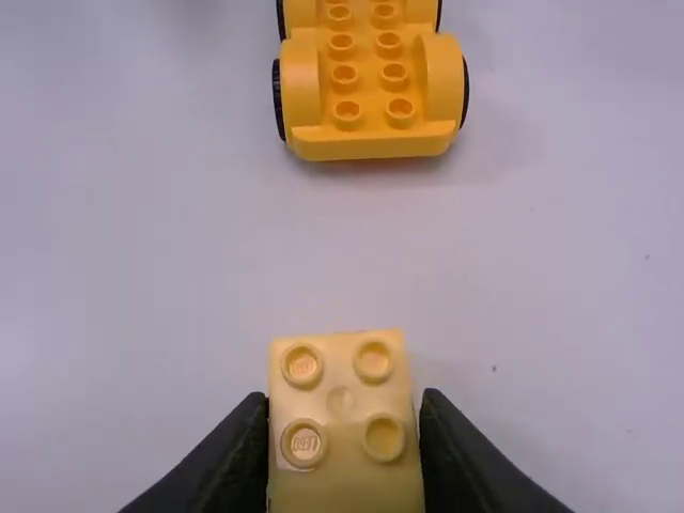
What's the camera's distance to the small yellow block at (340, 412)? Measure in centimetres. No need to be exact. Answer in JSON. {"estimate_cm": 9}
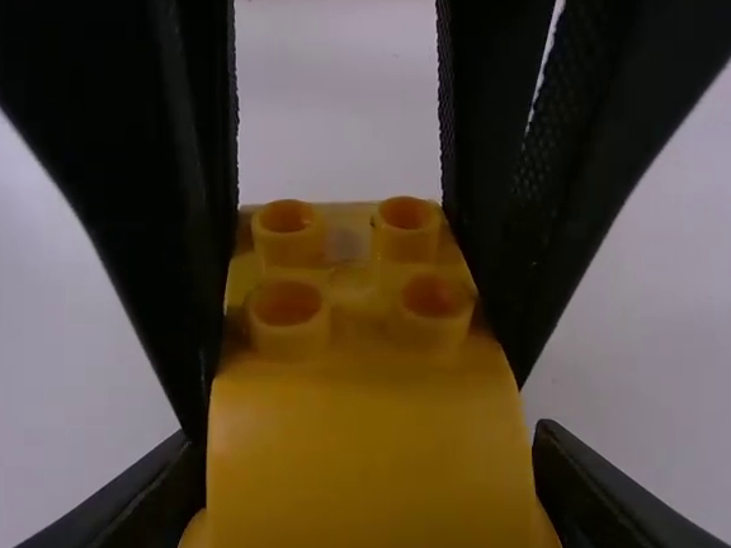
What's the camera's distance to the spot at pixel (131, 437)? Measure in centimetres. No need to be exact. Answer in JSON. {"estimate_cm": 12}
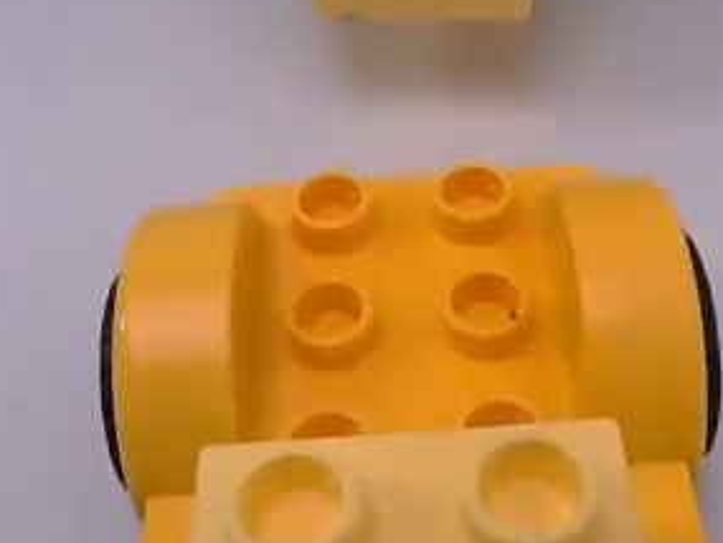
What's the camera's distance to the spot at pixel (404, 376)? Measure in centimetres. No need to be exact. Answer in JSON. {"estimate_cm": 10}
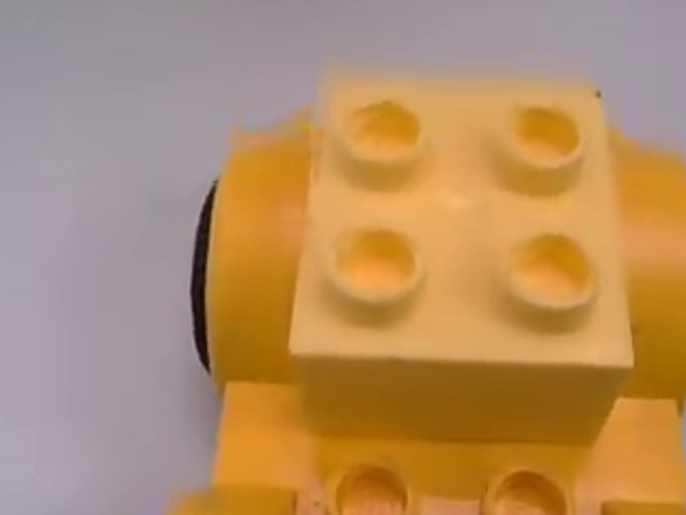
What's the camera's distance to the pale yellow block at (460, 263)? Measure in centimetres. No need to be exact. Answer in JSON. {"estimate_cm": 8}
